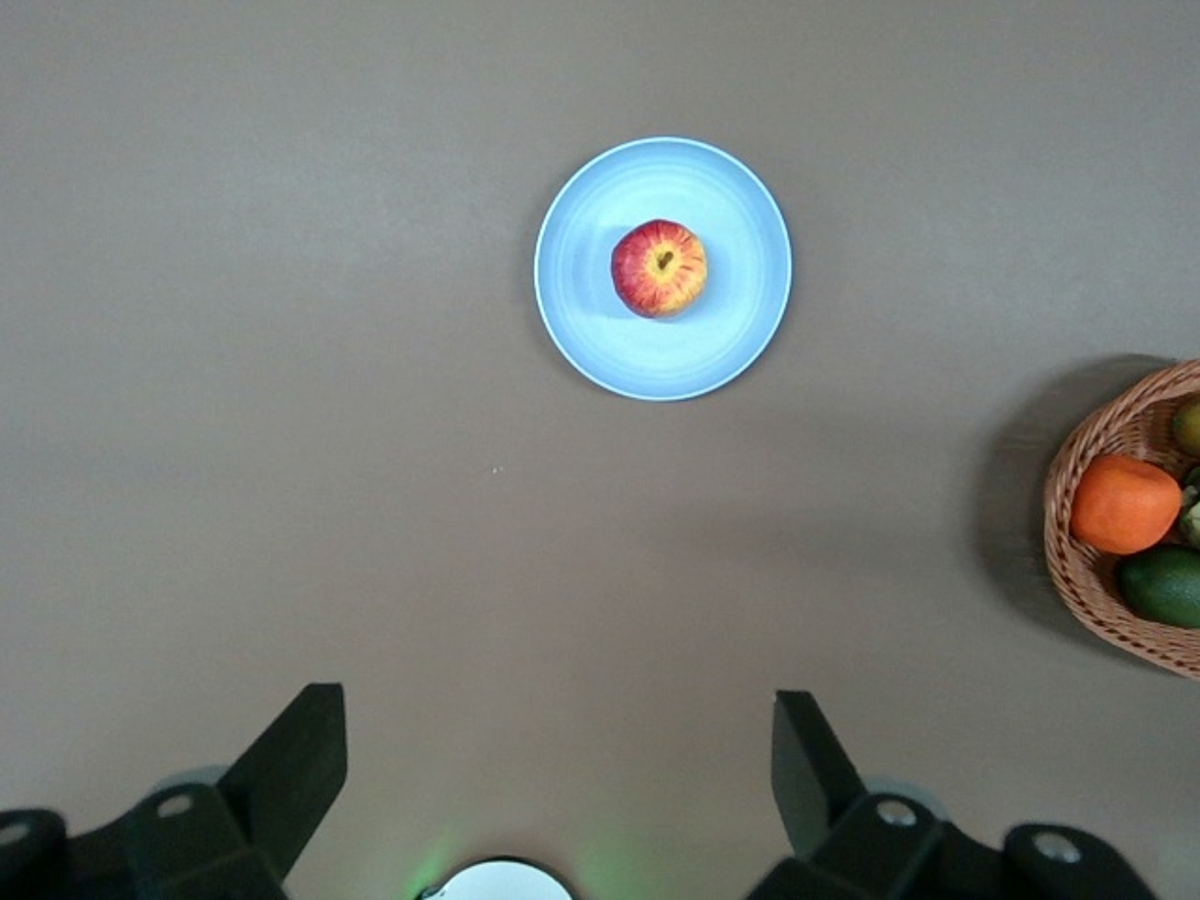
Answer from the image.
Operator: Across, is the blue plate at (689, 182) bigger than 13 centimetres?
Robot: yes
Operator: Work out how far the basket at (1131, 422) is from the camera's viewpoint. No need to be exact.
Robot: 58 centimetres
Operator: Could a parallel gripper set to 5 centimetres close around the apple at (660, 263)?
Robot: no
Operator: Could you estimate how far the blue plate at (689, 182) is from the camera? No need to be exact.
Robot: 56 centimetres
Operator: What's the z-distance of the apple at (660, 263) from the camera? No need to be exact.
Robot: 51 centimetres
